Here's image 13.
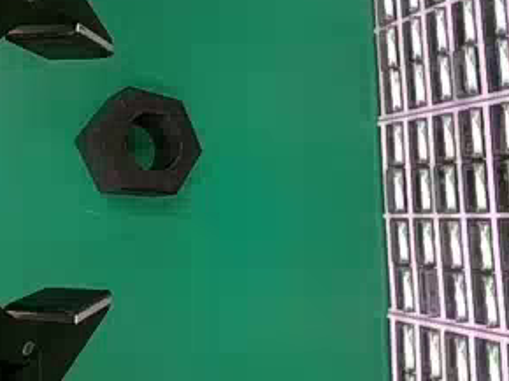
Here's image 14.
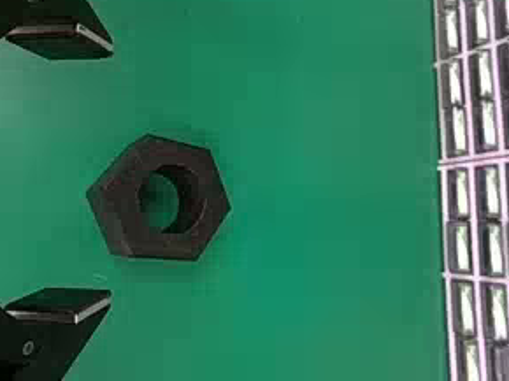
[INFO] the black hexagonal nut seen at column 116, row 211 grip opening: 9.9 centimetres.
